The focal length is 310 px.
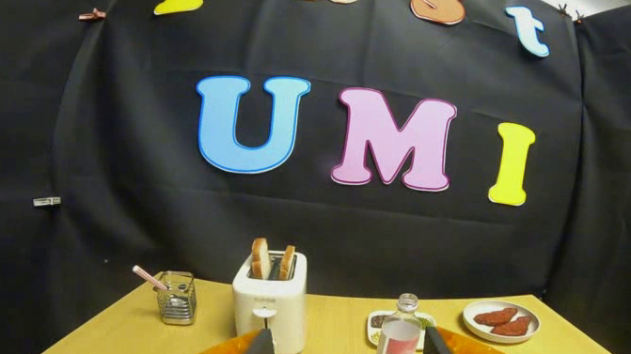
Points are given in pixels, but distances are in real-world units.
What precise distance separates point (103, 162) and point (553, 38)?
1.738 metres

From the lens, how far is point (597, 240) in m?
0.756

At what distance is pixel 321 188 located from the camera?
0.813 metres

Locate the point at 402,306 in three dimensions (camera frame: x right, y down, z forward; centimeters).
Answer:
(11.3, 19.9, 36.7)

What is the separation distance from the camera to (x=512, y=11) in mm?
876

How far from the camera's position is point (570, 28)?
2.926ft

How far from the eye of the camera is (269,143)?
802 millimetres

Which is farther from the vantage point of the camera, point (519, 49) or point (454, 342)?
point (519, 49)

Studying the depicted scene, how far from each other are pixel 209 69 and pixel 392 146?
57.5 cm

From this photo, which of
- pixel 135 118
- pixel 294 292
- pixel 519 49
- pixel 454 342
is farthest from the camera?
pixel 519 49

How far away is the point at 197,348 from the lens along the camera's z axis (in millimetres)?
439

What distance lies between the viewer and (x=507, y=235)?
2.824 ft

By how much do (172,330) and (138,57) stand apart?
0.864 m

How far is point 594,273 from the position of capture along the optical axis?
2.404 feet

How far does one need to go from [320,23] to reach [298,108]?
31.7cm

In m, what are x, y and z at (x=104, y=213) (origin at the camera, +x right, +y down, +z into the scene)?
(-0.638, 0.102, 0.762)

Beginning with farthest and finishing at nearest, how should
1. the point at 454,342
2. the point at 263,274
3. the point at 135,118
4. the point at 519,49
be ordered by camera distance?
the point at 519,49, the point at 135,118, the point at 263,274, the point at 454,342

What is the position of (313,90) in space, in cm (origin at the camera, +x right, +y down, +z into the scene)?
(-1.0, -27.0, 81.0)

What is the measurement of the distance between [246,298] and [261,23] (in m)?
0.821

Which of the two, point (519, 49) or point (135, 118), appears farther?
point (519, 49)

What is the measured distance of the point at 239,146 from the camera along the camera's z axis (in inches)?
31.33

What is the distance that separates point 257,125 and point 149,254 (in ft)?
1.714

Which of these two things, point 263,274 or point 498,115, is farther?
point 498,115
